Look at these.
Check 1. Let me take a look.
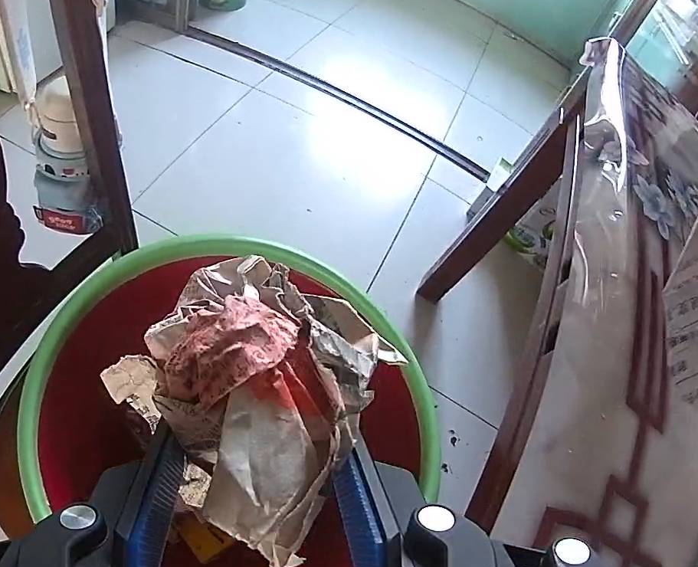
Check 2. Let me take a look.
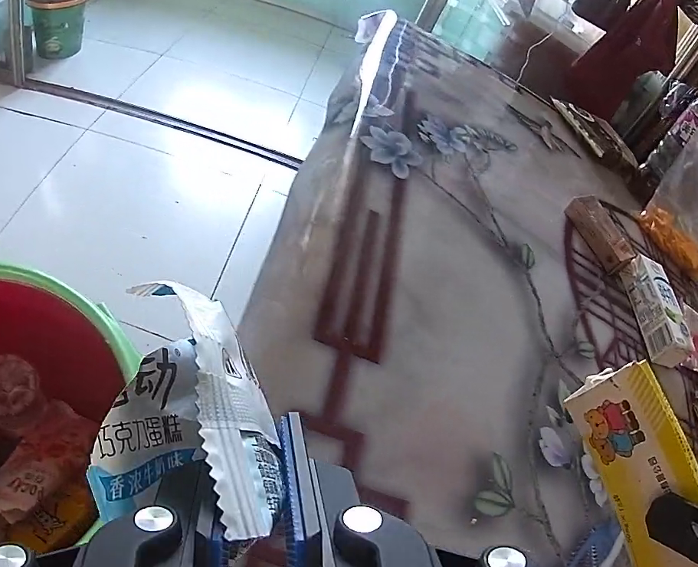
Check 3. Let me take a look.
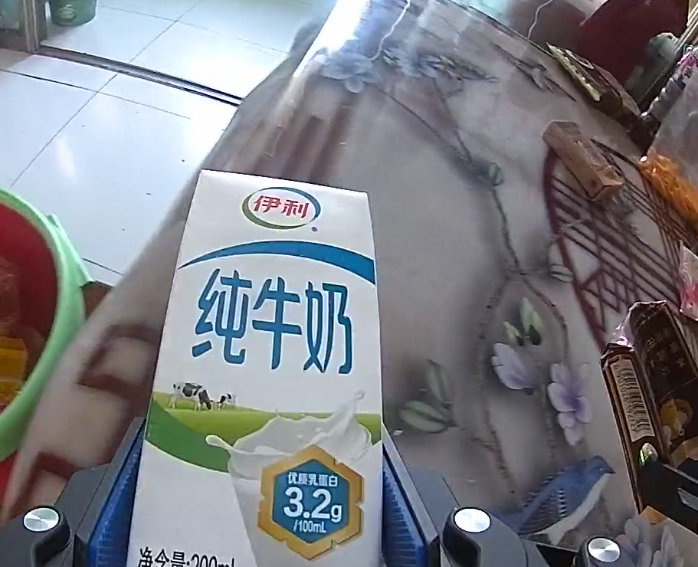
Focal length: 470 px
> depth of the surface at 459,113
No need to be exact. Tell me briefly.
41 centimeters from the camera.
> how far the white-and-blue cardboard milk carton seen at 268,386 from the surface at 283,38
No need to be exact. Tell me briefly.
Just about 199 centimeters.
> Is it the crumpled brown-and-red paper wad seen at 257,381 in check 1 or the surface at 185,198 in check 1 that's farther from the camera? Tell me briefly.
The surface at 185,198 in check 1 is the farther one.
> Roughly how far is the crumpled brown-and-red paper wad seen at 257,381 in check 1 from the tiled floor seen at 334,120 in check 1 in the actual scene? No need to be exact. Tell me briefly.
Estimated: 140 centimeters.
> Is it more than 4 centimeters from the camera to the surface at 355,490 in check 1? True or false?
true
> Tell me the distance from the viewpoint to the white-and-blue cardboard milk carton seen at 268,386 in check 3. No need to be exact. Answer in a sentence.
The white-and-blue cardboard milk carton seen at 268,386 in check 3 sits about 10 centimeters away.
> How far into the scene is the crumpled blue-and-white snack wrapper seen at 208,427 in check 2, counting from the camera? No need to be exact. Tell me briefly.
About 8 centimeters from the camera.
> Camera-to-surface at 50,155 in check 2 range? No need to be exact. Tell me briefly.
Somewhere near 116 centimeters.
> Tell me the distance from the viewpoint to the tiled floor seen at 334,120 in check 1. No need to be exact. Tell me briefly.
Roughly 139 centimeters.
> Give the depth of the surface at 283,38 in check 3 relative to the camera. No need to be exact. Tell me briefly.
Depth: 178 centimeters.
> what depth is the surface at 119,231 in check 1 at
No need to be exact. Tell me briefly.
47 centimeters.
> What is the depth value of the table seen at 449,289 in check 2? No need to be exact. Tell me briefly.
33 centimeters from the camera.
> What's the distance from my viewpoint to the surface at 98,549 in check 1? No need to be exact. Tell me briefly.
I'd estimate 6 centimeters.
